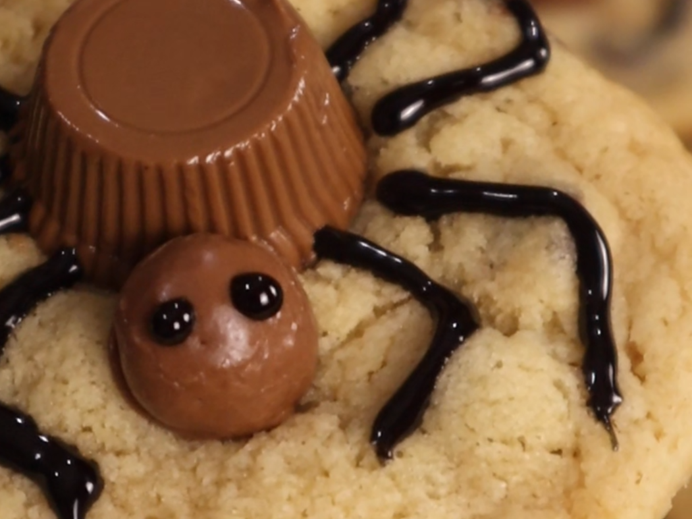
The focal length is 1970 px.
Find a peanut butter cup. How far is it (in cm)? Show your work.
Pixel: (184, 120)
Endpoints: (18, 130), (352, 114)
Span in pixels = √((352 - 18)² + (130 - 114)²) = 334 px
Actual span ≈ 3.0 cm
Distance from the camera = focal length · actual span / span in pixels = 1970 · 3.0 / 334 = 17.7 cm
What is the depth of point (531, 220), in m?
0.178
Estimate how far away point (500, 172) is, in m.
0.183
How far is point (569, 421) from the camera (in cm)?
17.2
